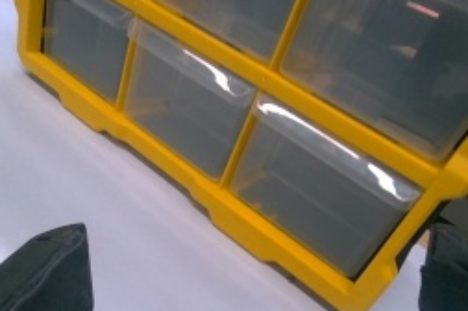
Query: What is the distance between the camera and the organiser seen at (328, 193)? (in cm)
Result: That's 26.0 centimetres.
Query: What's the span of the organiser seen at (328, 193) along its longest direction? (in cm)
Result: About 11.2 centimetres, I think.
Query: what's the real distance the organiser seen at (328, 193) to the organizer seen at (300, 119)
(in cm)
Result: Somewhere around 5.1 centimetres.
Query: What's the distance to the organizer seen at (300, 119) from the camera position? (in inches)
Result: 9.9 inches or so.
